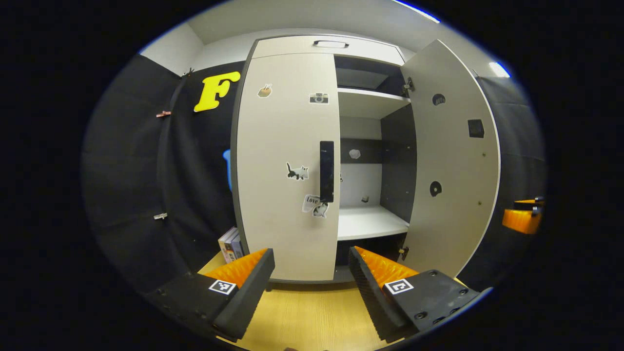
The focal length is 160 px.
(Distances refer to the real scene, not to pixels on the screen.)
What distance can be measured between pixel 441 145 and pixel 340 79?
0.495 metres

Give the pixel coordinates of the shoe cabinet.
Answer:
(326, 45)

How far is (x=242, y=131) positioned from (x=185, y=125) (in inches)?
27.10

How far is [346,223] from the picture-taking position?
48.5 cm

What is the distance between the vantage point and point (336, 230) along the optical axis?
378 millimetres

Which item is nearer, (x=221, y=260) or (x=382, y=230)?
(x=382, y=230)

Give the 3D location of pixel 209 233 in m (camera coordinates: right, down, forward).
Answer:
(-0.632, 0.398, 0.767)

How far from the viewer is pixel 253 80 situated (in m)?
0.330

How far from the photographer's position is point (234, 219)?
0.775m

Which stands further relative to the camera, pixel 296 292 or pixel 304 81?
pixel 296 292

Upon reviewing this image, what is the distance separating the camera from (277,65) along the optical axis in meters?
0.328

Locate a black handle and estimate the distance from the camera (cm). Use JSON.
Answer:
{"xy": [326, 171], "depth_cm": 32.0}

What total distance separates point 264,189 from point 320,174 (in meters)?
0.143

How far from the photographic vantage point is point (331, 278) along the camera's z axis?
40.0cm

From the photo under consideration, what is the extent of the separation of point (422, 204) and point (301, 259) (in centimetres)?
37.9

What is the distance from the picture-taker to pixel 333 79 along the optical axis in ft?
1.101

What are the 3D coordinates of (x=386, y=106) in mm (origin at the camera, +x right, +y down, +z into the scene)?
(255, -271, 433)

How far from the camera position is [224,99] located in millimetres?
684

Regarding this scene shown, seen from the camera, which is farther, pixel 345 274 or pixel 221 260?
pixel 221 260
